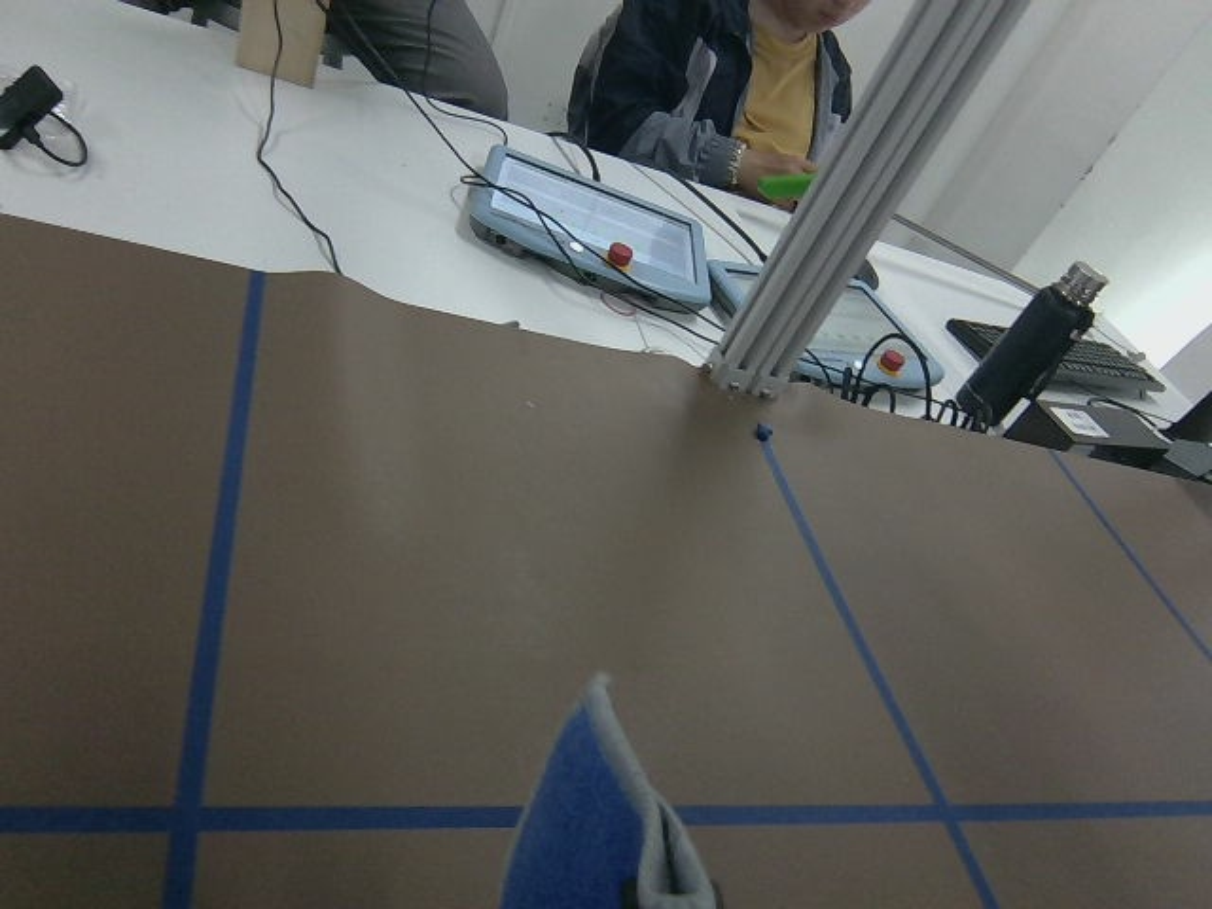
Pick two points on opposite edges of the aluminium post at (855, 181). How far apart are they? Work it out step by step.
Actual span ≈ 6.9 cm
Opposite edges: (820, 159), (896, 207)
Span in pixels = sqrt((896 - 820)^2 + (207 - 159)^2) = 90 px
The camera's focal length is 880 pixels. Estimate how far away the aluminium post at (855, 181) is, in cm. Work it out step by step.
Distance = focal length * actual span / span in pixels = 880 * 6.9 / 90 = 67.5 cm
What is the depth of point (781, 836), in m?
0.454
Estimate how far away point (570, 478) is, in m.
0.596
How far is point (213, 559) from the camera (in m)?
0.439
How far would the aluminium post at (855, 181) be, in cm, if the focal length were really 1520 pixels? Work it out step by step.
Distance = focal length * actual span / span in pixels = 1520 * 6.9 / 90 = 116.5 cm
